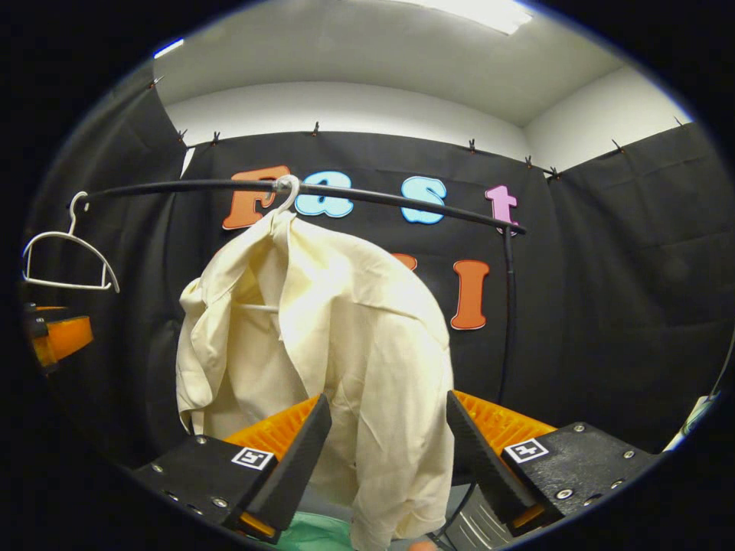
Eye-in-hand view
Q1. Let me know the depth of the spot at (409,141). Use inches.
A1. 44.2in

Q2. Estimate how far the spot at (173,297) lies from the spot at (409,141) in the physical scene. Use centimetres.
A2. 148.1cm

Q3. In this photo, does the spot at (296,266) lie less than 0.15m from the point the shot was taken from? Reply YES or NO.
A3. NO

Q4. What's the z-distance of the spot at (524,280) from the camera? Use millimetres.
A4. 1037mm

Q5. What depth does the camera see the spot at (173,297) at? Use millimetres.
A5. 877mm

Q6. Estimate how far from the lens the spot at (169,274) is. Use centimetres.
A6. 87.8cm

